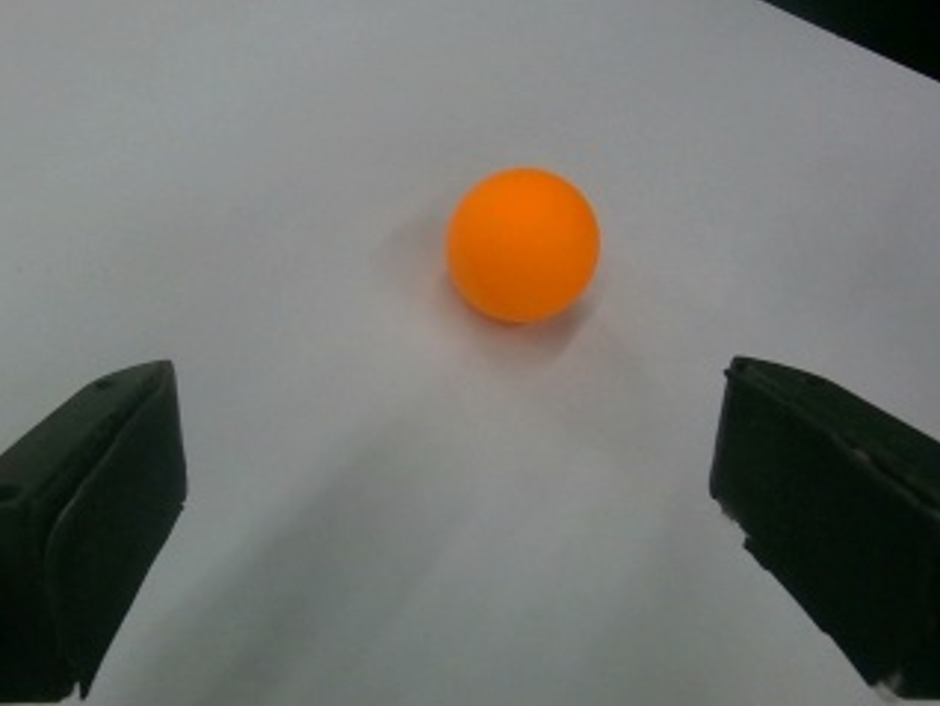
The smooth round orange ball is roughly 3.7cm across.
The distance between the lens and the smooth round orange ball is 15.3cm.
